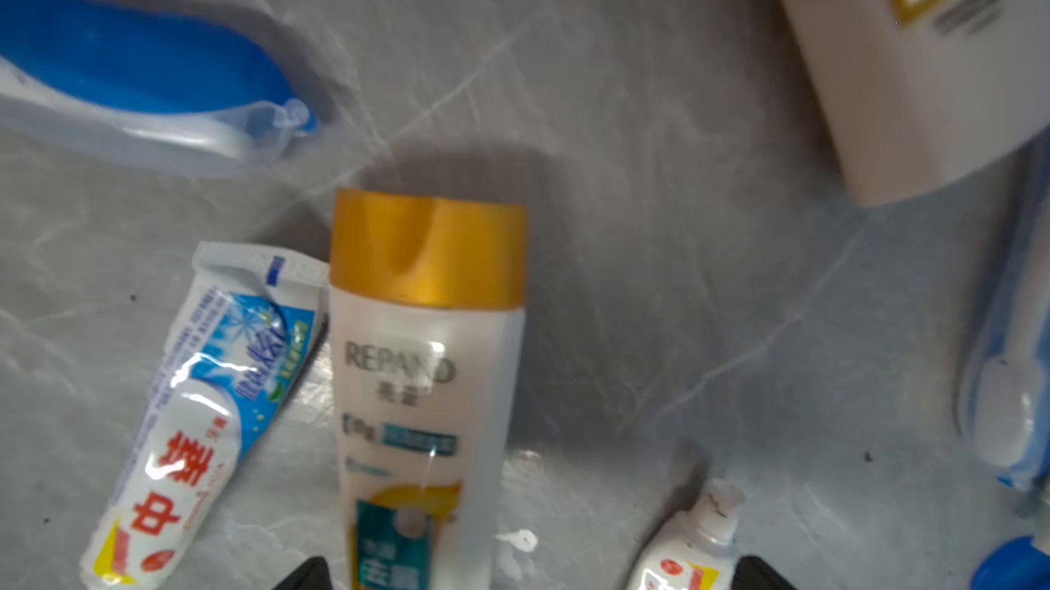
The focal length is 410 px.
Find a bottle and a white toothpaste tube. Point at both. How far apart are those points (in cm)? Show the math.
Bottle: at (428, 257), depth ≈ 7.4 cm
White toothpaste tube: at (677, 587), depth ≈ 12.2 cm
Gap across the image ≈ 10.2 cm
Depth gap = 12.2 - 7.4 = 4.8 cm
Distance = √(gap across the image² + depth gap²) = √(10.2² + 4.8²) = 11.3 cm
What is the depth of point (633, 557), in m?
0.133
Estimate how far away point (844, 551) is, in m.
0.141
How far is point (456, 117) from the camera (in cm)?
9.1
